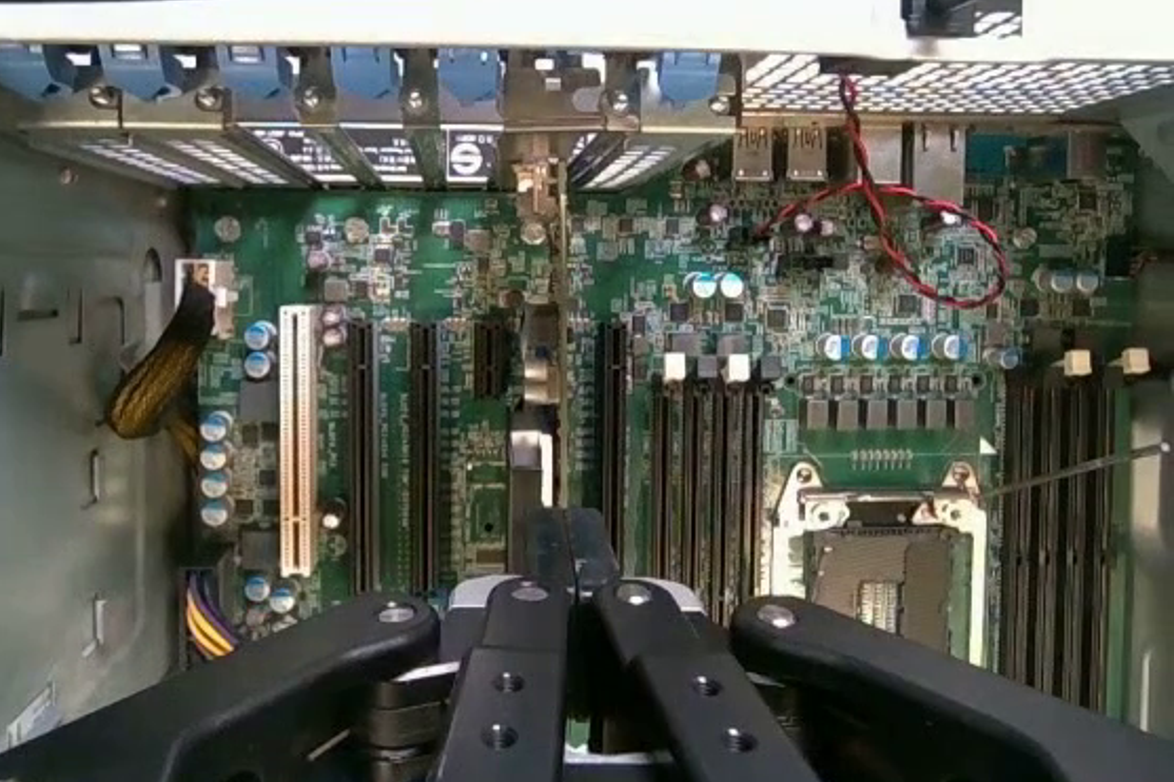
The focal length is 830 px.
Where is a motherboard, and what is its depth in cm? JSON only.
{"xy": [431, 365], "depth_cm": 27.0}
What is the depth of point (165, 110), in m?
0.16
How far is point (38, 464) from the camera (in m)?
0.19
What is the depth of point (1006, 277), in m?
0.28
